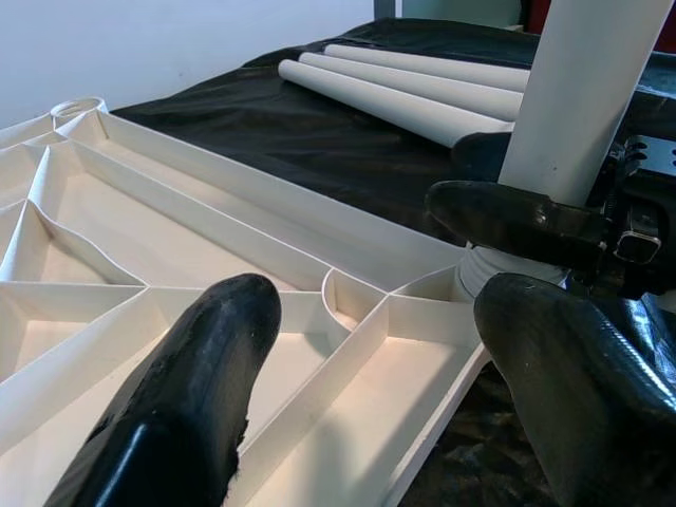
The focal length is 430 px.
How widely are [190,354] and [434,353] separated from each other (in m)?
0.170

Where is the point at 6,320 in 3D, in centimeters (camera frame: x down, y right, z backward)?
(3.9, -19.4, -24.6)

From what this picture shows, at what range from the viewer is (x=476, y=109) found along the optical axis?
1.358 ft

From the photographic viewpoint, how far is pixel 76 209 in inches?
14.16

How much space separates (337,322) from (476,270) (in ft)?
0.242

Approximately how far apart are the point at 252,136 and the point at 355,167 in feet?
0.460

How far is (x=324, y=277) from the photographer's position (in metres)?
0.239

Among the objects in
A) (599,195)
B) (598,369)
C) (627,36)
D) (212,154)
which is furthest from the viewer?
(212,154)

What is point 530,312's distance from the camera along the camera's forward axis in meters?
0.081

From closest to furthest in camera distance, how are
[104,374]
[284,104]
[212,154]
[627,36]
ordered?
[627,36] < [104,374] < [212,154] < [284,104]

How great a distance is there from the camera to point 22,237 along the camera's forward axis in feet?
0.945

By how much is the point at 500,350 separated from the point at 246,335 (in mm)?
54

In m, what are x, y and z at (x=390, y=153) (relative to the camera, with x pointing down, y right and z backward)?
(-0.094, 0.045, -0.406)

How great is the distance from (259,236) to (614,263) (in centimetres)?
19.1

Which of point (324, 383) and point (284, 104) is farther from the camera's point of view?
point (284, 104)

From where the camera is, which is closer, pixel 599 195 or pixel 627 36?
pixel 627 36

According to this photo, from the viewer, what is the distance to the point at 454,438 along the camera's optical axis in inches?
8.20

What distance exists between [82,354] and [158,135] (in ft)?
0.768

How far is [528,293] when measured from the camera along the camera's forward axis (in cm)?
8.4

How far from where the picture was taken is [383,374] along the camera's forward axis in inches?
8.34

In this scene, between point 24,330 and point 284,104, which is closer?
point 24,330

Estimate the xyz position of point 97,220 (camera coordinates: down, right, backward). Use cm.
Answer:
(-2.7, -20.0, -34.8)

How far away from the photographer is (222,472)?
6.9cm
